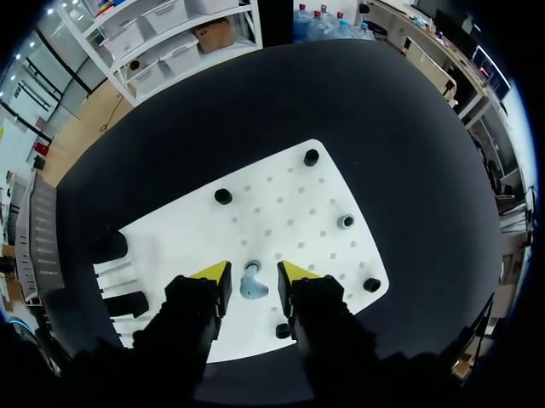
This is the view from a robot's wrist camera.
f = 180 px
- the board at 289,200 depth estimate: 14.4 cm
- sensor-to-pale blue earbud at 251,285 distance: 10.0 cm
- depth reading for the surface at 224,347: 11.5 cm
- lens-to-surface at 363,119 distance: 16.7 cm
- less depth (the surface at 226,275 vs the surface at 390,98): The surface at 226,275
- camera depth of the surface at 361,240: 13.1 cm
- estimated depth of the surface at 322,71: 19.1 cm
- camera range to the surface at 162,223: 14.7 cm
